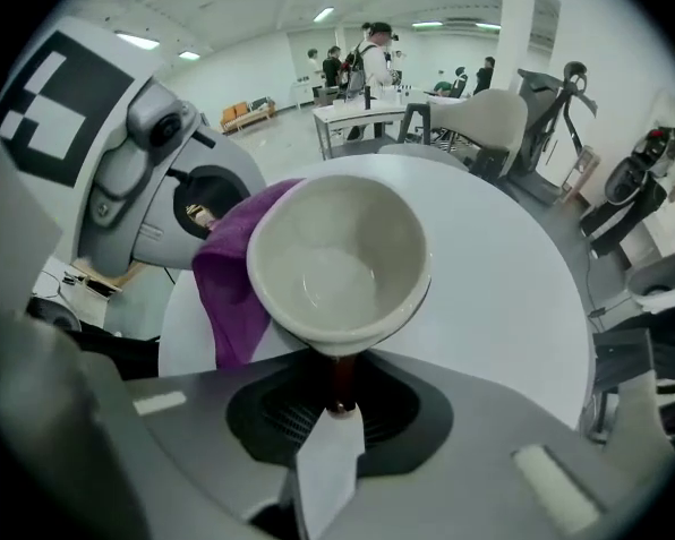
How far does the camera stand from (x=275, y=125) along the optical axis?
3398mm

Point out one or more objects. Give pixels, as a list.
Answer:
- bowl (336, 265)
- cloth (228, 277)

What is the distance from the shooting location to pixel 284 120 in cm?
351.2

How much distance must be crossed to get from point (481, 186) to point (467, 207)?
0.211 ft

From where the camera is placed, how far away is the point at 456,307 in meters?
0.125

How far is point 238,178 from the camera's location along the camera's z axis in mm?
105

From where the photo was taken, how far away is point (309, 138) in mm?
2614

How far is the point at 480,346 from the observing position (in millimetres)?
102

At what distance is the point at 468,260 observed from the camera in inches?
5.70

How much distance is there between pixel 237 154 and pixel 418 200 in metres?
0.201

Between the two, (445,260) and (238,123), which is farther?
(238,123)

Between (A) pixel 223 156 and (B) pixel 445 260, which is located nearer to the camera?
(A) pixel 223 156

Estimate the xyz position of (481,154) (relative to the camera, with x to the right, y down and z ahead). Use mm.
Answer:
(413, -332, 342)

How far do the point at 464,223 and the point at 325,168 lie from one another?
0.227m

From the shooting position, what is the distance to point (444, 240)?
0.162 metres

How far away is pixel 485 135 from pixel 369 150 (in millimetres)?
1025

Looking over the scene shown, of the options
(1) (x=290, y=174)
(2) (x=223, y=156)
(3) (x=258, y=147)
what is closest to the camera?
(2) (x=223, y=156)

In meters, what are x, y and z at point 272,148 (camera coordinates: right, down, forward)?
(-1.202, -2.187, 2.633)
